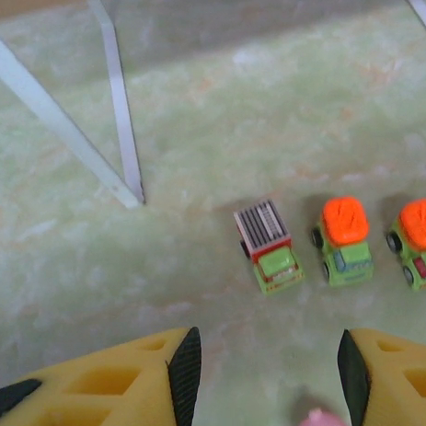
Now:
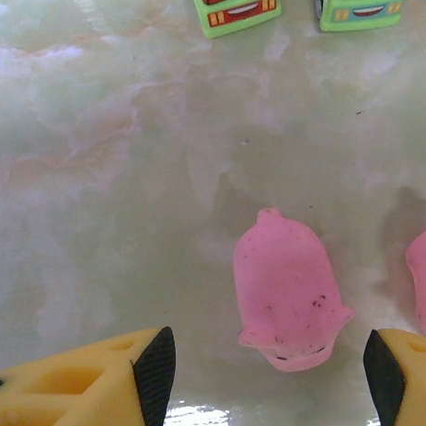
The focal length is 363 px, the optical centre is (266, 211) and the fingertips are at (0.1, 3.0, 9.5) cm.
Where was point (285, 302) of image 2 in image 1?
out of view
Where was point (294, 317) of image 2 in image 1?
out of view
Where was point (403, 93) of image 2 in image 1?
[381, 318]
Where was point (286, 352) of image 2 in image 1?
out of view
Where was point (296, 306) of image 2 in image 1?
out of view
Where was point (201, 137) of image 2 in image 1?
[265, 356]
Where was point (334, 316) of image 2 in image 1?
out of view
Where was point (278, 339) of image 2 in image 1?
out of view
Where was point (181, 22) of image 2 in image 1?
[247, 282]
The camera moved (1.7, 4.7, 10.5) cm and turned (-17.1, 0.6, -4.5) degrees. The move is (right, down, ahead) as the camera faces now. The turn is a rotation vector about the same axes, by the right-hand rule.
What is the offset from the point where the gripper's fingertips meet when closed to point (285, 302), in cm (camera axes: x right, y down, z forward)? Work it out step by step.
Match in image 1: out of view, so can't triangulate
Depth ≈ 10.1 cm
Right of the camera = (x - centre x) × depth / focal length = (285 - 266) × 10.1 / 363 = 0.5 cm
Down from the camera = (y - centre y) × depth / focal length = (302 - 211) × 10.1 / 363 = 2.5 cm
From the fingertips = (right, down, depth) - fingertips = (0.5, 2.5, 10.1) - (0.1, 3.0, 9.5) = (0.4, -0.5, 0.6) cm
Is that point where the fingertips would close? maybe
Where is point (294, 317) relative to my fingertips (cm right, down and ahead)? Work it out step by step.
Match in image 1: out of view, so can't triangulate
Depth ≈ 10.0 cm
Right of the camera = (x - centre x) × depth / focal length = (294 - 266) × 10.0 / 363 = 0.8 cm
Down from the camera = (y - centre y) × depth / focal length = (317 - 211) × 10.0 / 363 = 2.9 cm
From the fingertips = (right, down, depth) - fingertips = (0.8, 2.9, 10.0) - (0.1, 3.0, 9.5) = (0.7, -0.1, 0.5) cm
Is that point where the fingertips would close? yes
